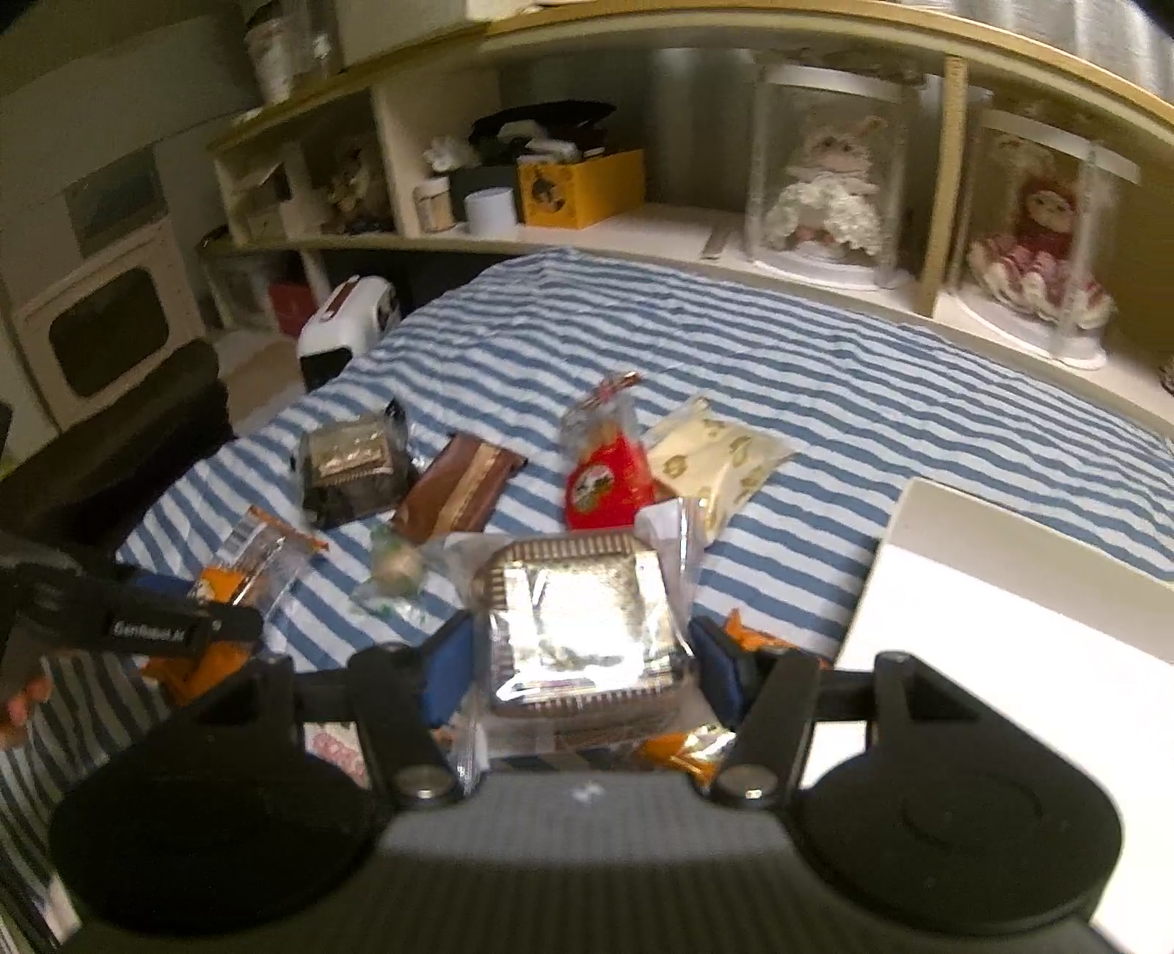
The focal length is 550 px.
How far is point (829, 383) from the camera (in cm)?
36.3
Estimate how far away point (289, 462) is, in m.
0.348
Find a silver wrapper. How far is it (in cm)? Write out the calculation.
Position in the image: (585, 637)
Edges: (490, 632), (675, 622)
Span in pixels = √((675 - 490)² + (632 - 622)²) = 185 px
Actual span ≈ 4.6 cm
Depth = focal length · actual span / span in pixels = 550 · 4.6 / 185 = 13.7 cm
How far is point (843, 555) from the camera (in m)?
0.277
